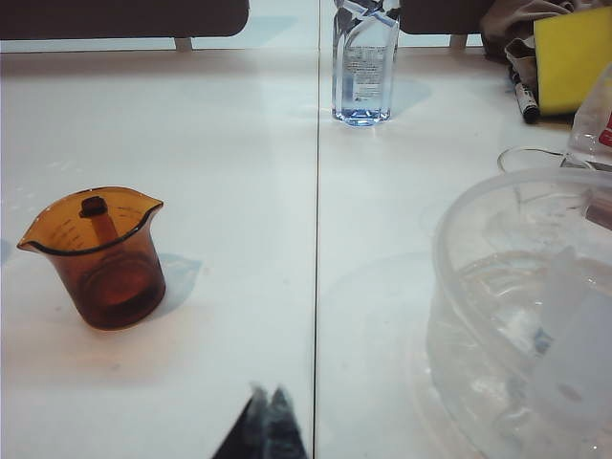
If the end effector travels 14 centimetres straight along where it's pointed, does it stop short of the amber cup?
No
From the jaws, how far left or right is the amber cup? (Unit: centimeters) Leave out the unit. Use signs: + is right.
-9.7
